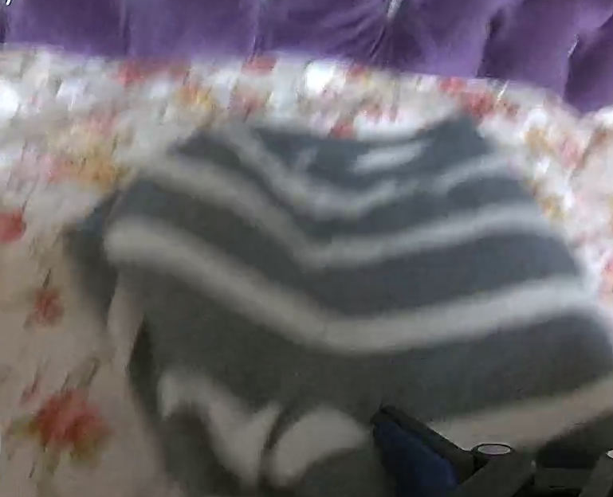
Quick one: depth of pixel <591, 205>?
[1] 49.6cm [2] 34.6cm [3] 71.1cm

[2]

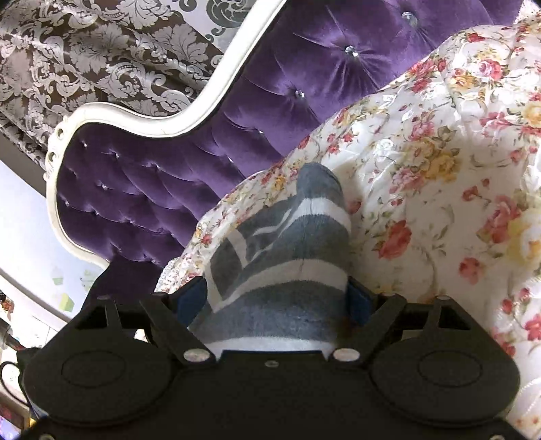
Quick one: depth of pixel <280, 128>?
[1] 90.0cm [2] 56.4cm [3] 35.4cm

[3]

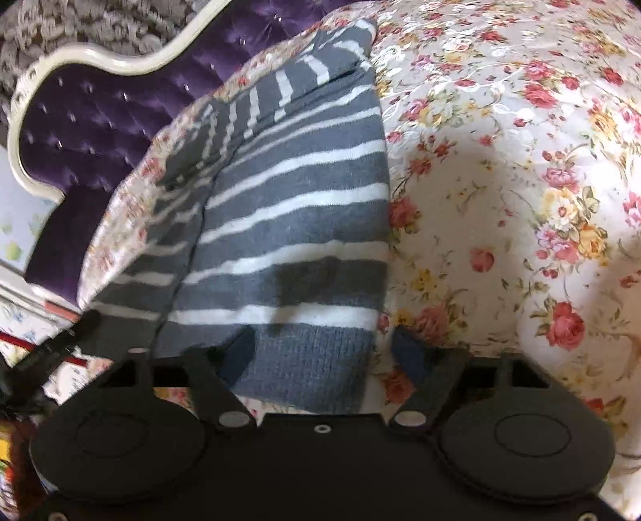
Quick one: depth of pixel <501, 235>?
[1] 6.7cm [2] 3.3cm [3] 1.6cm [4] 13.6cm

[4]

